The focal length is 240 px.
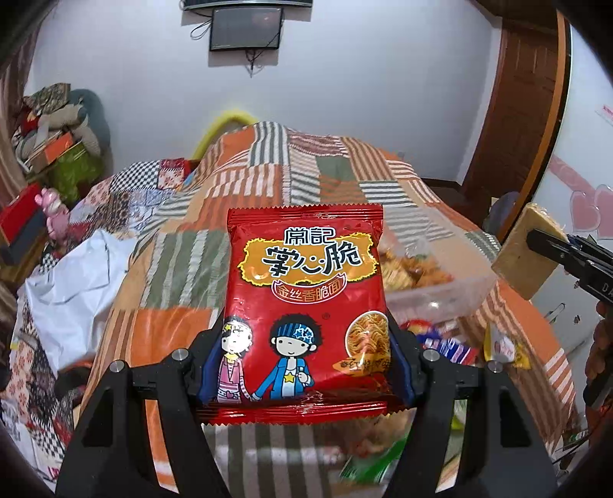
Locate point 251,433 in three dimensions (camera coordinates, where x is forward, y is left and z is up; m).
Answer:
(0.147, 0.047, -0.156)

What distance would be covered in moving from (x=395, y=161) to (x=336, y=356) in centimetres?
75.0

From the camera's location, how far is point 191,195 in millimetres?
480

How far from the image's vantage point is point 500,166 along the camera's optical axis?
146.1cm

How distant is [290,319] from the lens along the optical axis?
0.288 feet

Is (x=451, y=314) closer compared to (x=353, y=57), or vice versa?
(x=451, y=314)

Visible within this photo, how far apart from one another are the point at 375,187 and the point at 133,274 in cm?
58.5

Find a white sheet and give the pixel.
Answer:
[73, 287]

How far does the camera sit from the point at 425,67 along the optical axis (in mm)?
1201

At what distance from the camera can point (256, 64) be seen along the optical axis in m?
1.056

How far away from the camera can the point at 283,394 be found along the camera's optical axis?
0.232 ft

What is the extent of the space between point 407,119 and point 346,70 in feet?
2.082

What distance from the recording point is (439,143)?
172.0 cm

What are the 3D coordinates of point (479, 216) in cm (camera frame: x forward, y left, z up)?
(173.9, -158.6, 28.6)

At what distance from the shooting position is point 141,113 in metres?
1.023

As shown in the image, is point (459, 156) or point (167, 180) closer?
point (167, 180)

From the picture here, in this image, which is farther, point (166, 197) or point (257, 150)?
point (166, 197)

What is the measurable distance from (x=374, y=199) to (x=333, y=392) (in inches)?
21.44

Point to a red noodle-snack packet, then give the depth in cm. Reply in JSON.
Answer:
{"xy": [305, 291], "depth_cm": 9.5}

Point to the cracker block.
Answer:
[525,253]
